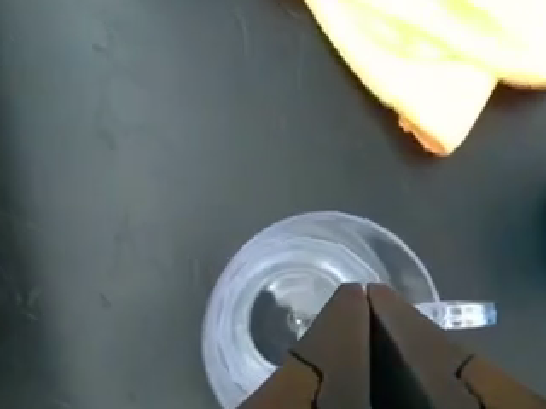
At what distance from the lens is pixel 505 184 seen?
10.25 inches

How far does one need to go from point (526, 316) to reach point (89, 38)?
0.239 m

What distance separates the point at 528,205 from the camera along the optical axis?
259 mm

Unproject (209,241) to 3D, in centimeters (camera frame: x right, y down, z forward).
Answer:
(-2.8, 1.6, 24.6)

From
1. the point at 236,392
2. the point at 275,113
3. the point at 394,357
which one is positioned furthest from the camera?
the point at 275,113

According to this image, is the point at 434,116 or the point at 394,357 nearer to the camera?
the point at 394,357

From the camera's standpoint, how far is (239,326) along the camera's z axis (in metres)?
0.241

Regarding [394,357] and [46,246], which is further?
[46,246]

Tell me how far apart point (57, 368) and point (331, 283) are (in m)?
0.121

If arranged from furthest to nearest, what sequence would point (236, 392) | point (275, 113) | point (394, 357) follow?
point (275, 113) > point (236, 392) > point (394, 357)

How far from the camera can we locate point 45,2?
259 mm

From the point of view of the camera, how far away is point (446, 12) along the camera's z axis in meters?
0.244

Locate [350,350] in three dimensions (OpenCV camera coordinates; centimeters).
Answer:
(1.1, 2.0, 7.5)

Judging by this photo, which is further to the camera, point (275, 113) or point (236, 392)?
point (275, 113)

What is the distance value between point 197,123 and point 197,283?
0.072 m

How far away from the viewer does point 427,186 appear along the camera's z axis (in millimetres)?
257

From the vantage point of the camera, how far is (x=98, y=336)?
0.777 ft

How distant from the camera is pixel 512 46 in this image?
240 mm

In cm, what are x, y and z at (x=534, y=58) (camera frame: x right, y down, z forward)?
(11.9, -6.6, 24.2)

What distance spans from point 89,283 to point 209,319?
53 millimetres

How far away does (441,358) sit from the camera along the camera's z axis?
7.2 centimetres

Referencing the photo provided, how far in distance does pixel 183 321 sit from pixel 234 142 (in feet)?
0.271

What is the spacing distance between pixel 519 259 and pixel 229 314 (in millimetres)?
139
